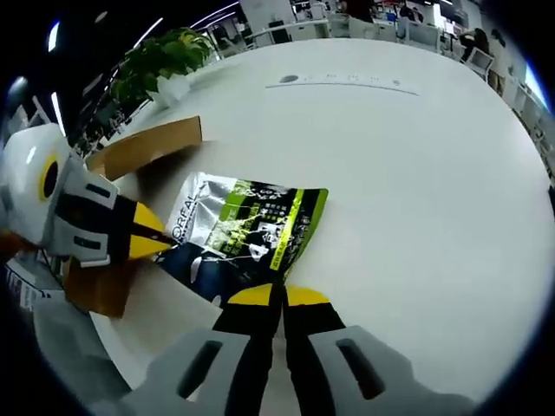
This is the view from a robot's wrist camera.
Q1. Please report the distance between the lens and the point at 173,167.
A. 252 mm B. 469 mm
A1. A

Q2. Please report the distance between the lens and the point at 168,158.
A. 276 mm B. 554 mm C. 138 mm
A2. A

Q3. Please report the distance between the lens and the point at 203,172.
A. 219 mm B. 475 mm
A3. A

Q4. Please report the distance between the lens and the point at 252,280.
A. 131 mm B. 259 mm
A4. A

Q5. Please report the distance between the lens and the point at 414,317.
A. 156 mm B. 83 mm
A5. B

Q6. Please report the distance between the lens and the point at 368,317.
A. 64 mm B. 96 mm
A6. B

